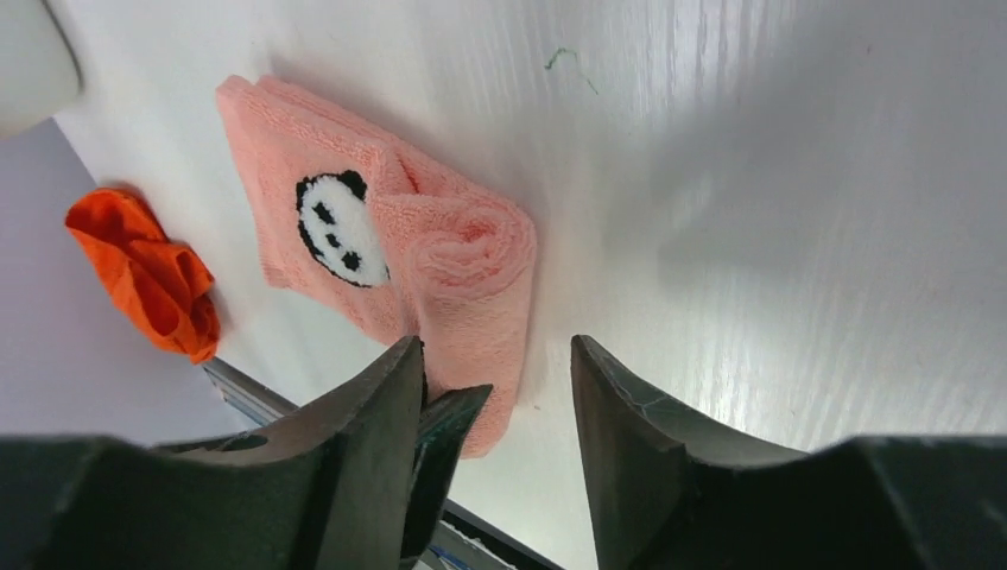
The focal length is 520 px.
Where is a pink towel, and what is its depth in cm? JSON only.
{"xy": [393, 240], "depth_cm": 18.9}
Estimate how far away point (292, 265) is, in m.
0.27
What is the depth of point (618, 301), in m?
0.18
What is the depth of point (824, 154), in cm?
11.5
